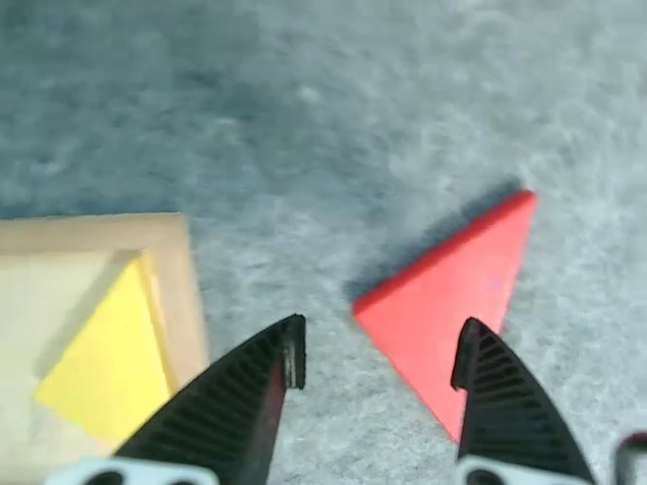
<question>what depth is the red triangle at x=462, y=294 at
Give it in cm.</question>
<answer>14.9</answer>
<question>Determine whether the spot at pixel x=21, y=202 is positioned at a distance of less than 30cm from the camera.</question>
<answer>yep</answer>
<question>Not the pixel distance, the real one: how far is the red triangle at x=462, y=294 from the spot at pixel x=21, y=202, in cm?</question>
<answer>14.7</answer>
